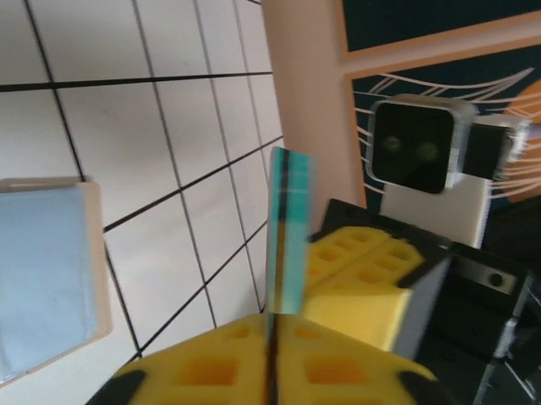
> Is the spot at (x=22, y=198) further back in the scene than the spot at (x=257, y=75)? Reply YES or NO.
NO
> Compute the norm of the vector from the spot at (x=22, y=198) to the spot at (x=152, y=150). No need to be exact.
123 mm
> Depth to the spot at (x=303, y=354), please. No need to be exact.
71 mm
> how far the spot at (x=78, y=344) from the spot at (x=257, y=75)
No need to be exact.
407 mm
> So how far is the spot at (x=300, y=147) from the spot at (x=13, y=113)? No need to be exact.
472 mm
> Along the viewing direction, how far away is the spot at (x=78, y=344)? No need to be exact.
228 mm
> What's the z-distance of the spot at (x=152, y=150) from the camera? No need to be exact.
309 mm
